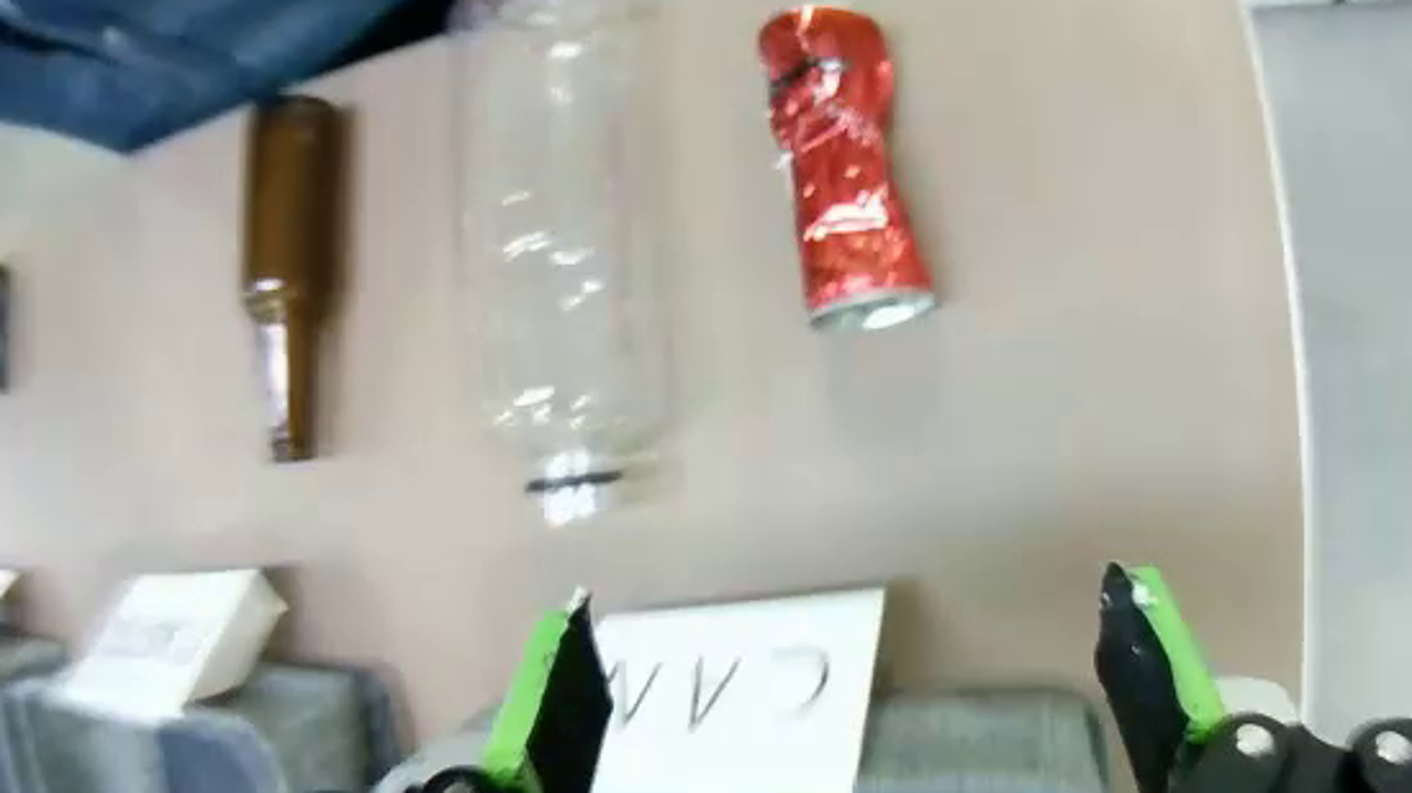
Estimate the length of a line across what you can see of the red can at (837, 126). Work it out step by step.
Actual size ≈ 13.7 cm
Opposite edges: (815, 5), (875, 330)
Size in pixels = √((875 - 815)² + (330 - 5)²) = 330 px
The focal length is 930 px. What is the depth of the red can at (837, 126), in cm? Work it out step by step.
Depth = focal length × actual size / size in pixels = 930 × 13.7 / 330 = 38.6 cm
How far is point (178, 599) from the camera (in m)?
0.421
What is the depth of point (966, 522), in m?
0.362
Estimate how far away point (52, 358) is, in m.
0.504
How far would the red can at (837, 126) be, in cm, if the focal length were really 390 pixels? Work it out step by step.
Depth = focal length × actual size / size in pixels = 390 × 13.7 / 330 = 16.2 cm
